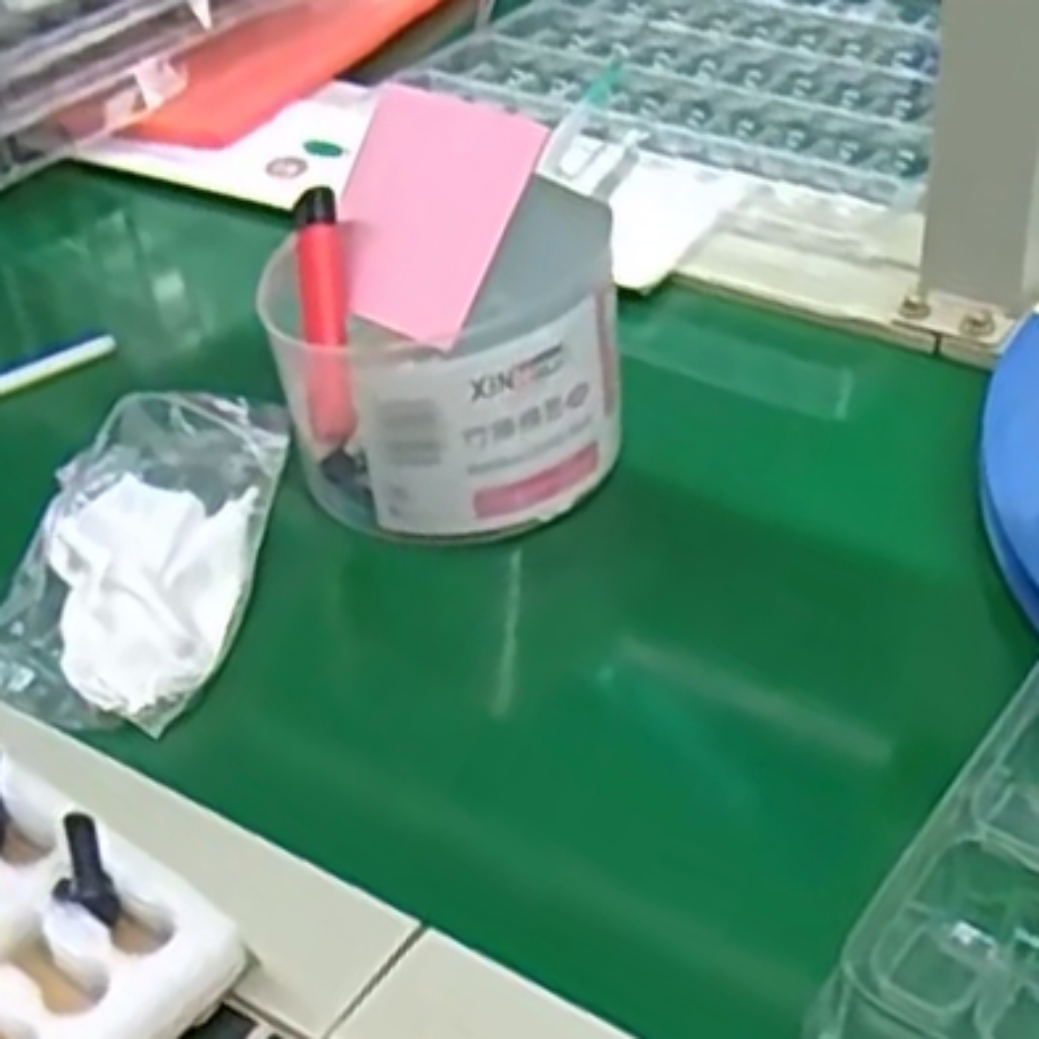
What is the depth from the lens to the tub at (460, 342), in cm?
54.3
